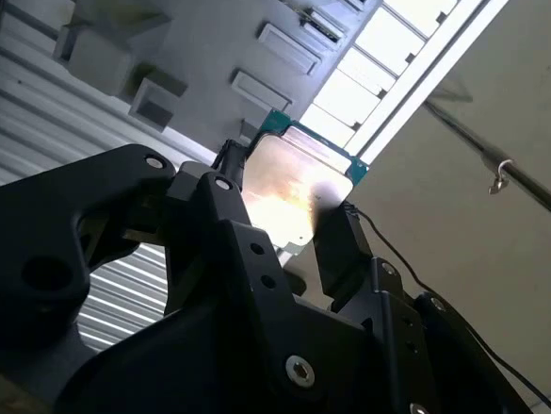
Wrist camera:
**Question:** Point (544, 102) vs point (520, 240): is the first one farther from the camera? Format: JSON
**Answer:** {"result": false}

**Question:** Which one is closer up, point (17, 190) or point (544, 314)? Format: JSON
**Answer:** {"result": "point (17, 190)"}

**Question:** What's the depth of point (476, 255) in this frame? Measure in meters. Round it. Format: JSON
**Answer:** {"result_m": 1.5}

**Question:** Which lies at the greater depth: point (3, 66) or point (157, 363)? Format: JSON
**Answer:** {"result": "point (3, 66)"}

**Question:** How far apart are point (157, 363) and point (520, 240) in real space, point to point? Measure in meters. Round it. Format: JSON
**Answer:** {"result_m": 1.7}

